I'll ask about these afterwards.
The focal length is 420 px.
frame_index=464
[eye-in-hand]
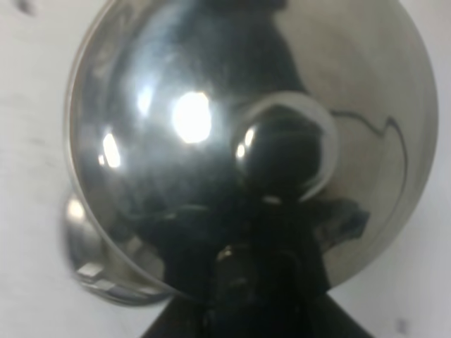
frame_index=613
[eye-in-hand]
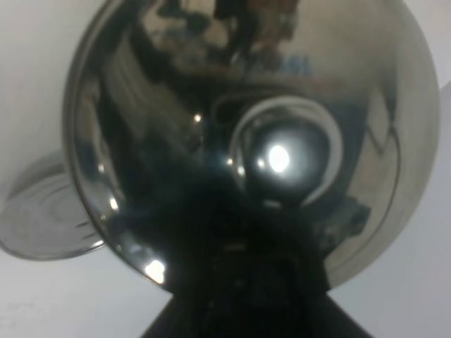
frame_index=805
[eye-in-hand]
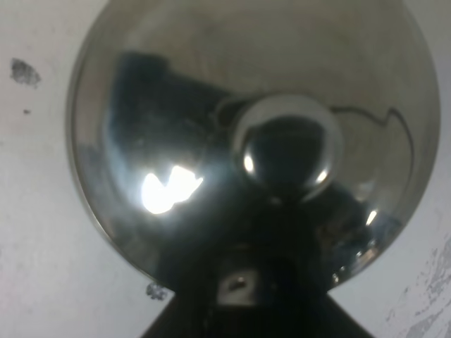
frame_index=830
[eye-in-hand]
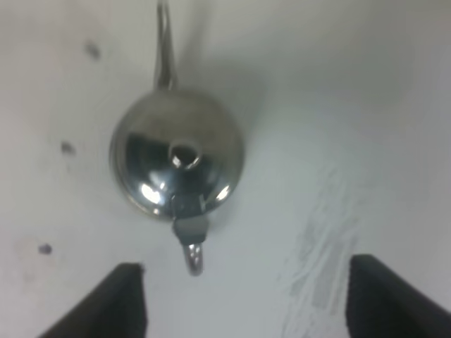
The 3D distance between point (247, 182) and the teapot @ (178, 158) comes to 122mm.
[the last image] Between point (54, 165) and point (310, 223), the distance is 201mm.
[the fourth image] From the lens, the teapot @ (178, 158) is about 222mm away.
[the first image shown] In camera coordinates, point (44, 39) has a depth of 255mm.
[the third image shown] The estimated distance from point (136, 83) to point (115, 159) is 31mm.
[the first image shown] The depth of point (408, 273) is 344mm.
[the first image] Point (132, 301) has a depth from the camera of 276mm.
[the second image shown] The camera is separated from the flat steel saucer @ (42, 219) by 276mm.
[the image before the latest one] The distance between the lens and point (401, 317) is 200mm.
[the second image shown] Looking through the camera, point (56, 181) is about 256mm away.
